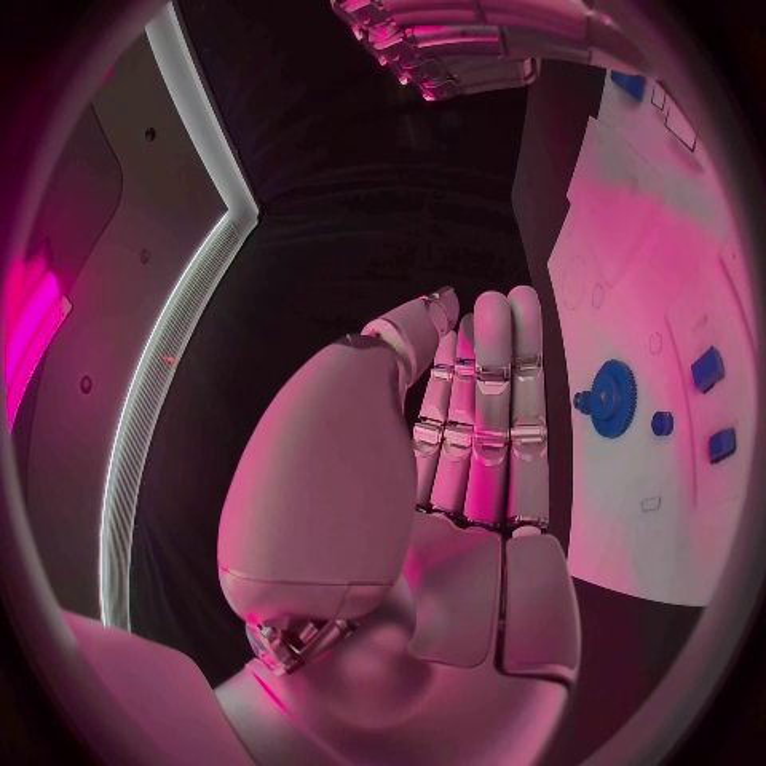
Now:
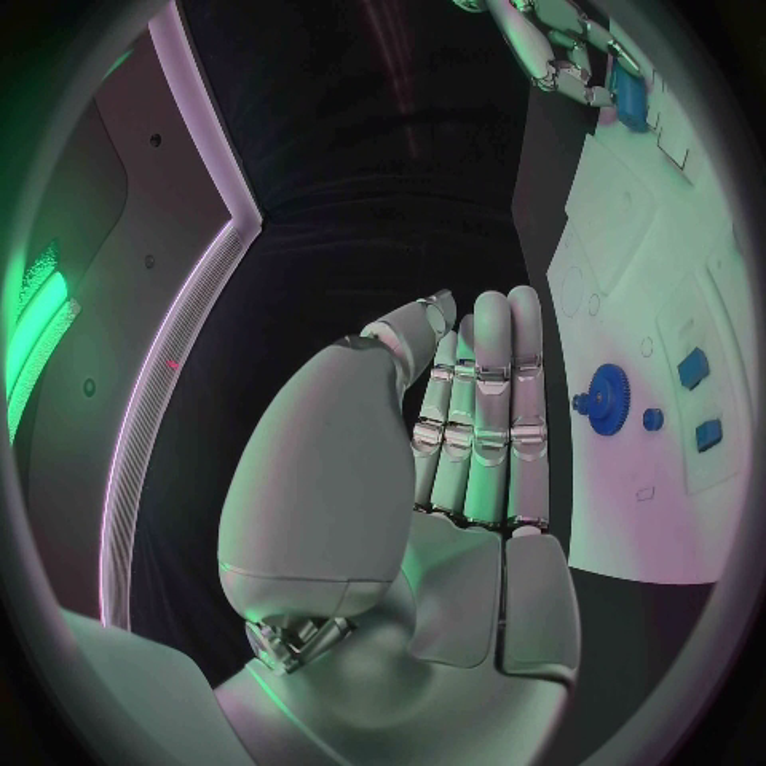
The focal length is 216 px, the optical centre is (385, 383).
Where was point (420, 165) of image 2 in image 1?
[418, 154]
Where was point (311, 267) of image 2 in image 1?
[308, 258]
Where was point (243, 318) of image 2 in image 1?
[239, 311]
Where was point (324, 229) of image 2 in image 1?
[321, 219]
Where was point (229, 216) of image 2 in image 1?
[224, 208]
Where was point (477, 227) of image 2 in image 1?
[477, 217]
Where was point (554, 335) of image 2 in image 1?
[555, 329]
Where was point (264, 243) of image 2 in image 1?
[260, 235]
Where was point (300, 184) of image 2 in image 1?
[297, 175]
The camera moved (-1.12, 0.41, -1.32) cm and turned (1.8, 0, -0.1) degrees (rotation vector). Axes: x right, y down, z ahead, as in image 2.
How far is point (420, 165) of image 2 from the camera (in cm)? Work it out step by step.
Same point in image 1: (418, 154)
Lens distortion: too large to triangulate
Estimated depth ≈ 91.2 cm
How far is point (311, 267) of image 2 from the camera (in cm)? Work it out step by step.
Same point in image 1: (308, 258)
Lens distortion: too large to triangulate
Estimated depth ≈ 102.1 cm
